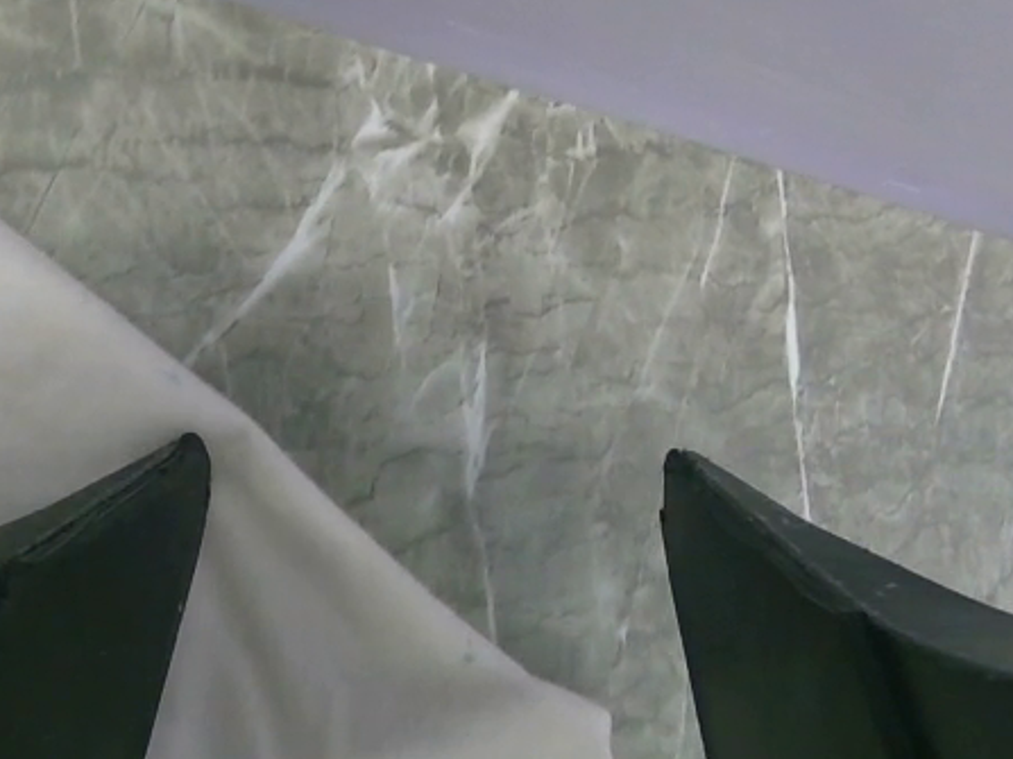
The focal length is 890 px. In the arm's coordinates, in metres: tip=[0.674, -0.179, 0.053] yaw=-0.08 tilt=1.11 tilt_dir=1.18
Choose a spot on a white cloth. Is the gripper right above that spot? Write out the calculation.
White cloth: pixel (350, 751)
Where the gripper would land: (363, 469)
Error right in the image ≈ -0.003 m
Error up in the image ≈ -0.051 m
Image right, in the arm's axes = (cos(yaw), sin(yaw)) = (cos(-0.08), sin(-0.08)) = (0.997, -0.080)
Image up, in the arm's axes = (-sin(yaw), cos(yaw)) = (0.080, 0.997)
Move = error right · image right + error up · image up = -0.003 · (0.997, -0.080) + (-0.051) · (0.080, 0.997) = (-0.007, -0.051) m
Goal = tip + move = (0.674, -0.179) + (-0.007, -0.051) = (0.667, -0.230) m
Distance to move = √((-0.007)² + (-0.051)²) = 0.051 m
Lined up (within 0.02 m)? 0.051 ≥ 0.02, so no
